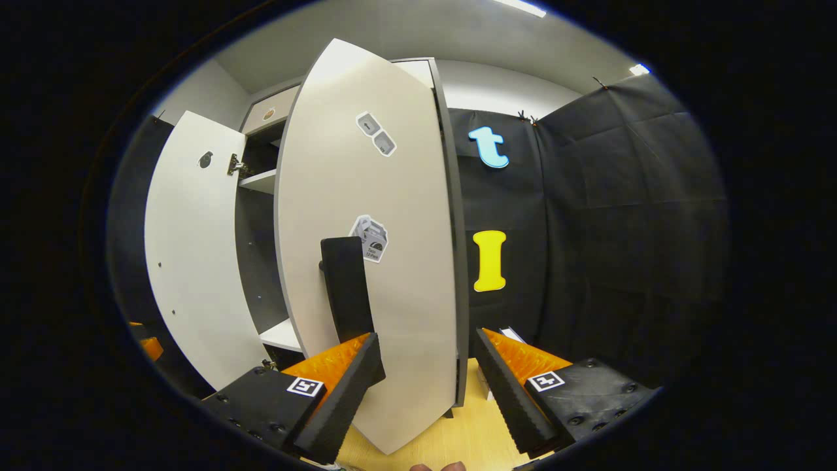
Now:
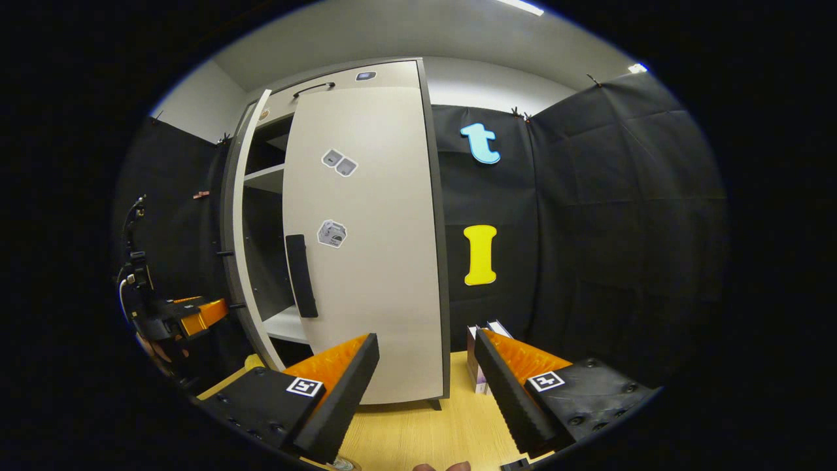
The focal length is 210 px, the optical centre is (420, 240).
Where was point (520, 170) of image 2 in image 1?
[529, 174]
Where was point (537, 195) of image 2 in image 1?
[546, 199]
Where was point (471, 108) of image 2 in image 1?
[479, 112]
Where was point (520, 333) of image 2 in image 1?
[530, 339]
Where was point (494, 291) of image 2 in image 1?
[504, 297]
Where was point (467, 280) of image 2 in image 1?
[476, 286]
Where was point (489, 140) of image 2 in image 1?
[497, 144]
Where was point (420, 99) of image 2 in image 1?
[434, 96]
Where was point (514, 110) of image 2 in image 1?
[520, 113]
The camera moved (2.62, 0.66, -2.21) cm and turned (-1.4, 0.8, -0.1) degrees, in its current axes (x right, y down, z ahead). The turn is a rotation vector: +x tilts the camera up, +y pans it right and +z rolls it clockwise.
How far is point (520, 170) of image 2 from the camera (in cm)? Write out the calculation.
Same point in image 1: (529, 174)
Lens distortion: too large to triangulate
Estimated depth: about 106.5 cm
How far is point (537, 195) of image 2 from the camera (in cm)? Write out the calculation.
Same point in image 1: (546, 199)
Lens distortion: too large to triangulate
Estimated depth: about 106.7 cm
